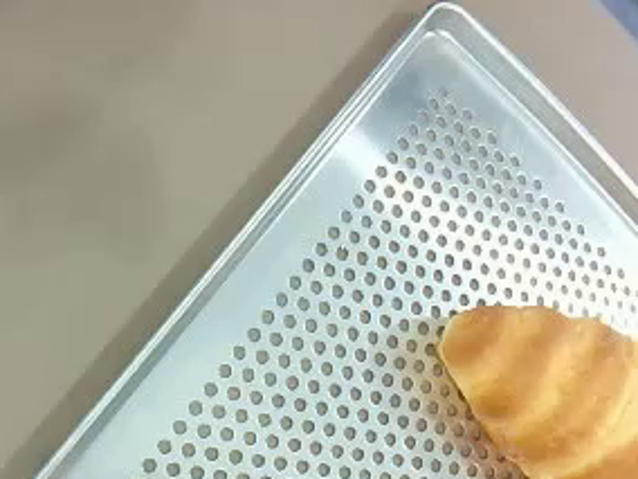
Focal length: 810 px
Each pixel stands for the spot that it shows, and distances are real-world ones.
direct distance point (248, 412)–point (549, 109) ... 7 inches
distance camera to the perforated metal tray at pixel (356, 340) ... 11 inches
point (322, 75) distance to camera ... 12 inches
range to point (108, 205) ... 10 inches
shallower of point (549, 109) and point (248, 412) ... point (248, 412)
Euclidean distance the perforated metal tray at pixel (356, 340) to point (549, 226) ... 4 inches
